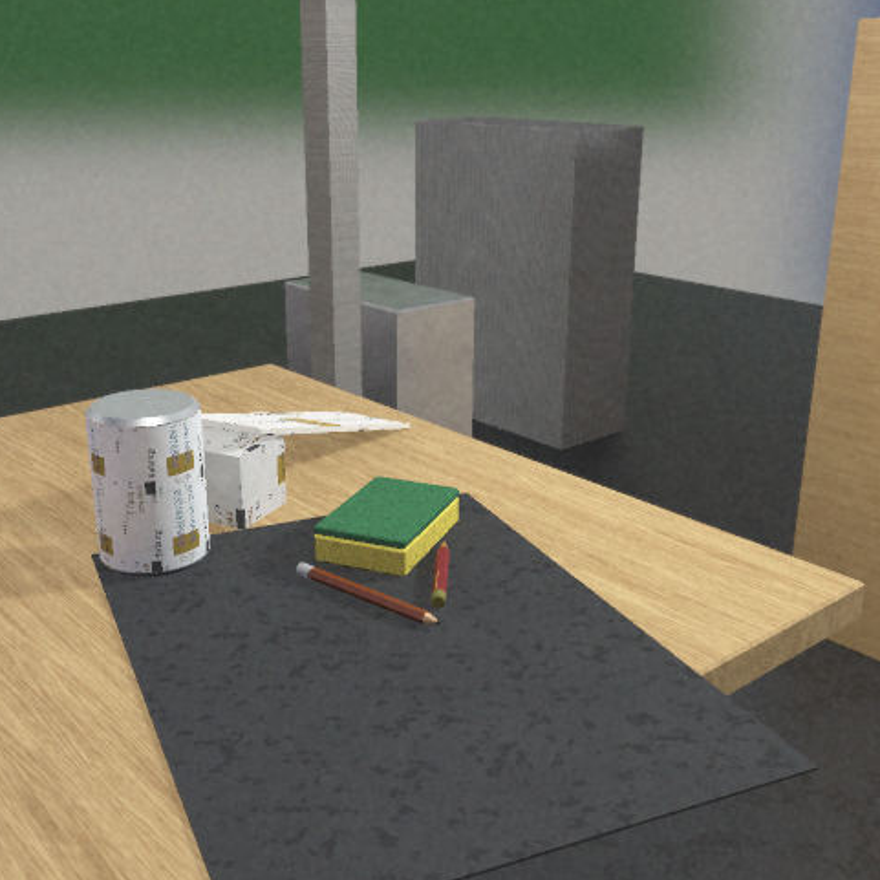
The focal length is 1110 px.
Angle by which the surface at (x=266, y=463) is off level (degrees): 90
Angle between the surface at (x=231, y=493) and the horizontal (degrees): 90
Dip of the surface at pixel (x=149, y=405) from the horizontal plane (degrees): 0
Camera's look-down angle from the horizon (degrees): 19
